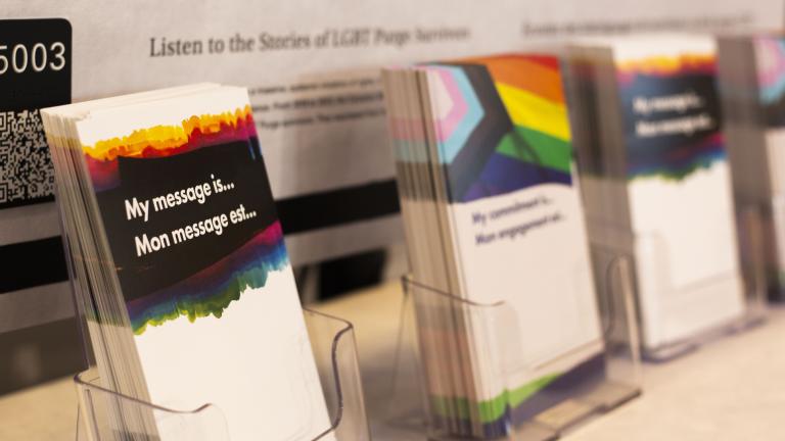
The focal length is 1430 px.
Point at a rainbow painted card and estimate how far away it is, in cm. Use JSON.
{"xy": [507, 230], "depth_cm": 86.8}
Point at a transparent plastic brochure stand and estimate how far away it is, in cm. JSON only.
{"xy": [696, 289], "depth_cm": 99.2}
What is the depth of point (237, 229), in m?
0.778
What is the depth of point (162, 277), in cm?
74.3
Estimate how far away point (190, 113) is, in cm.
76.6
